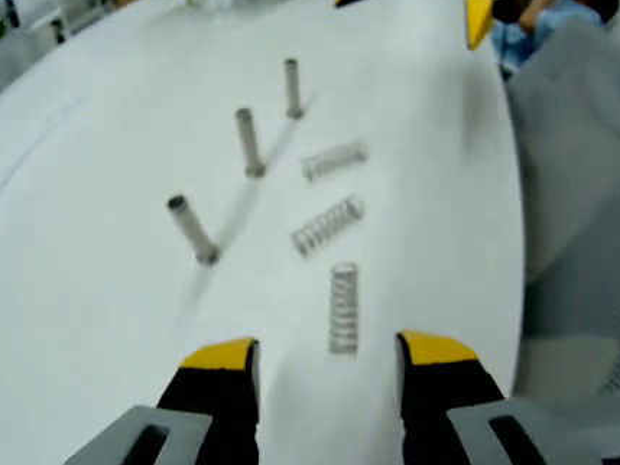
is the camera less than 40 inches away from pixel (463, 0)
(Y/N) Y.
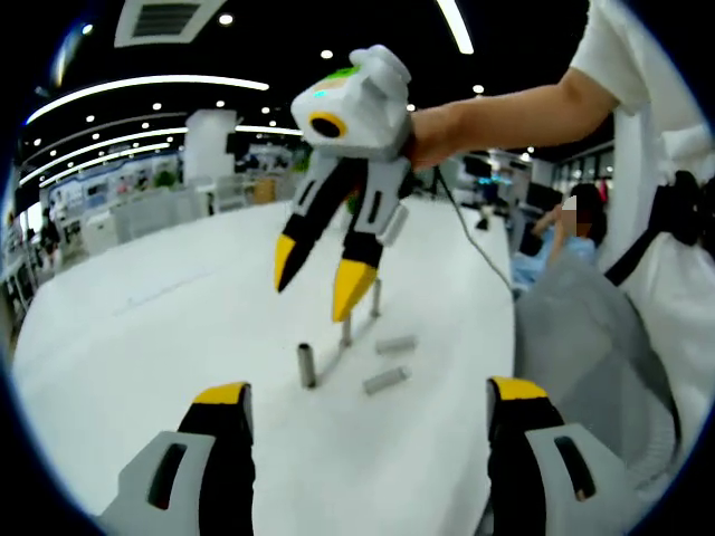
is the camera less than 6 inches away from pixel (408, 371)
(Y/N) N.
